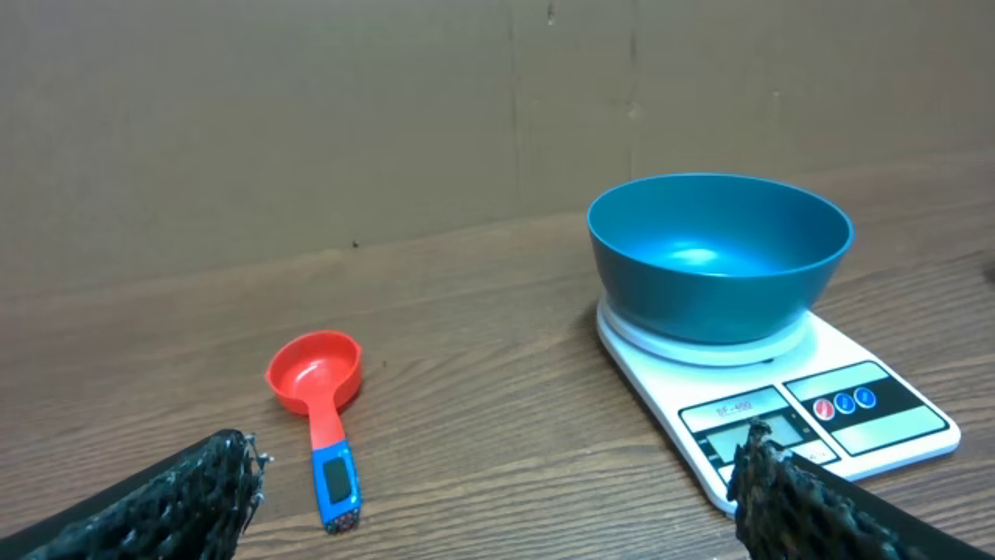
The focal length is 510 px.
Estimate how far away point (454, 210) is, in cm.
61.3
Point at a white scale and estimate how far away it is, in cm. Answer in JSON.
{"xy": [848, 414], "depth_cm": 29.0}
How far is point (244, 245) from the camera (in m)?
0.579
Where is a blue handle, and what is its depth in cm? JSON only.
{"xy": [336, 479], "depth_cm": 28.4}
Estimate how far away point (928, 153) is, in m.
0.703
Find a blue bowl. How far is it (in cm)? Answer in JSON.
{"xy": [720, 246], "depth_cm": 41.1}
